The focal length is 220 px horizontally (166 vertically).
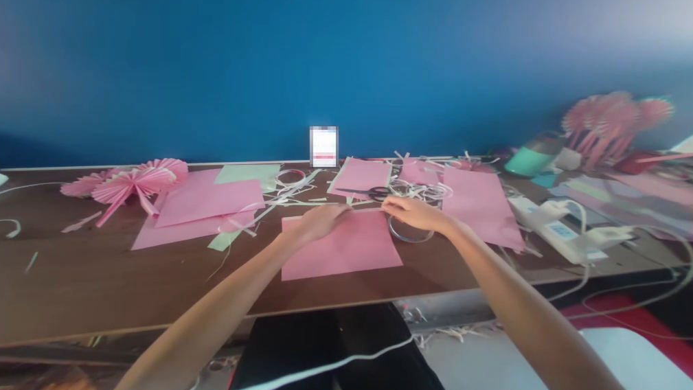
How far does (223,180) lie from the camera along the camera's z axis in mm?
566

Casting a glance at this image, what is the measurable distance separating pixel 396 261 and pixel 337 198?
0.23 metres

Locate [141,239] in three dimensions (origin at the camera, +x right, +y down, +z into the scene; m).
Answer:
(-0.393, 0.112, 0.413)

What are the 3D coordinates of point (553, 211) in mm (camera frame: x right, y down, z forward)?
(428, 42, 471)

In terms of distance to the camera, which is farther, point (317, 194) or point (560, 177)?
point (560, 177)

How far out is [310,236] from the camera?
0.37 meters

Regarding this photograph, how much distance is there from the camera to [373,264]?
0.41 meters

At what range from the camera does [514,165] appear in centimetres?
67.5

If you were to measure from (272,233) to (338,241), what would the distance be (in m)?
0.14

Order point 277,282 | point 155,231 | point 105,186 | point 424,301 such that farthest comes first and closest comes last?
point 424,301
point 105,186
point 155,231
point 277,282

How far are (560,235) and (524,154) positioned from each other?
1.068ft

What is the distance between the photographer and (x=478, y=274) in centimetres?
34.1

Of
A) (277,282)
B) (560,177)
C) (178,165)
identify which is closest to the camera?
(277,282)

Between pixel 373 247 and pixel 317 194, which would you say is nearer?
pixel 373 247

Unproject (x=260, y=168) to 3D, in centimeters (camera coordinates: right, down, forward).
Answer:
(-25.7, -10.4, 62.5)

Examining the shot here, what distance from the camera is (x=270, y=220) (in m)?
0.47

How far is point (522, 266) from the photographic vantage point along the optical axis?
1.424ft

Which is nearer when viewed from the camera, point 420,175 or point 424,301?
point 420,175

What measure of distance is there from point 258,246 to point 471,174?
23.50 inches

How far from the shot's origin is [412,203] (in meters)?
0.41

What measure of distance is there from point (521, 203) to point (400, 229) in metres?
0.33

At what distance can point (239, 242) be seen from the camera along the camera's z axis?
426 mm

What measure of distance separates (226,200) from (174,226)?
0.378 feet
